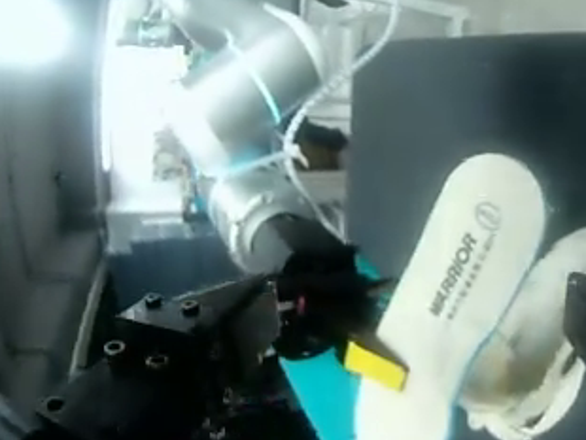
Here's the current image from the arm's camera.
- the insole at (448, 310) → the point at (407, 23) length (inches): 72
- estimated depth of the insole at (448, 310) (inches): 8
- depth difference (the point at (369, 221) farther than the point at (556, 267)) (inches): 17
- the point at (464, 0) compared to the point at (549, 267), nearer: point at (549, 267)
- point-to-point distance the point at (116, 265)–the point at (244, 186) (inches): 68
- distance from camera to the point at (407, 23) (inches): 66
- camera depth of the point at (116, 265) (inches): 73
- the point at (244, 186) distance to camera (inches): 15
